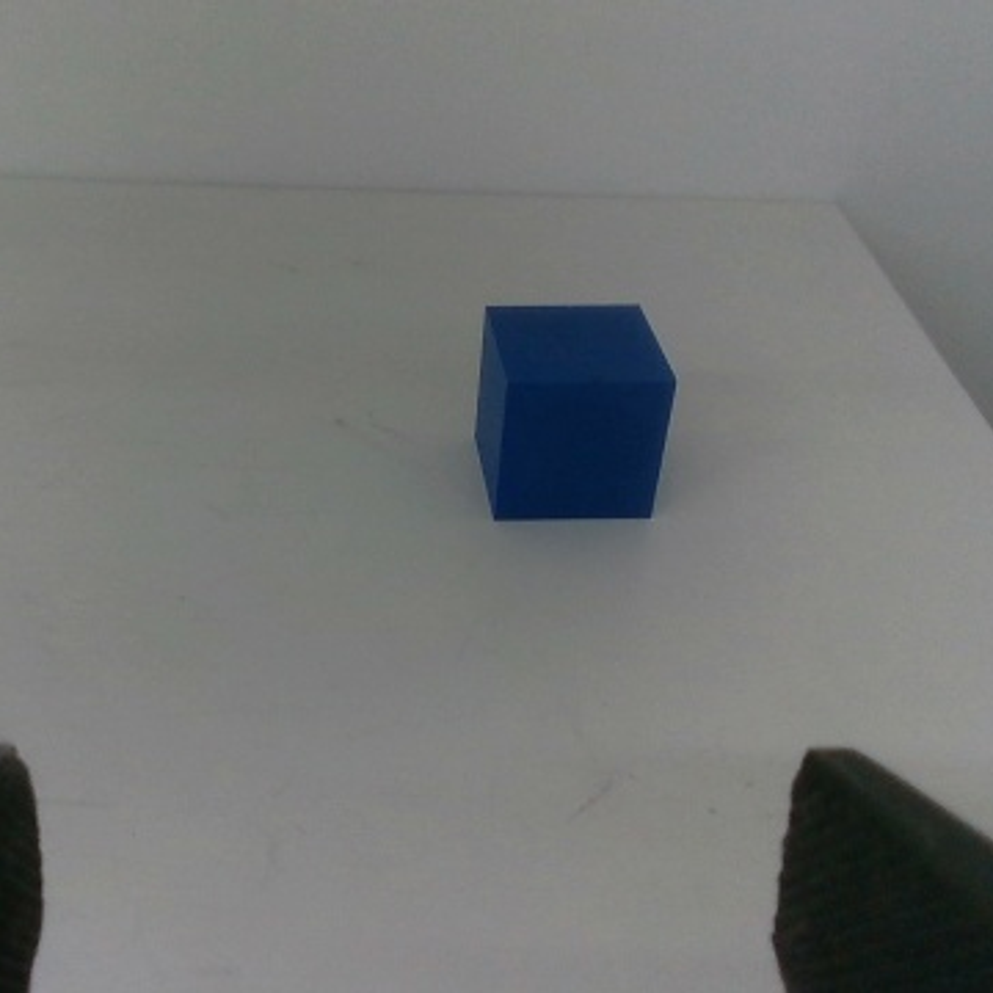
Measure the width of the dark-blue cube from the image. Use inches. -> 2.4 inches
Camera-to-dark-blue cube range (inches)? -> 14.8 inches
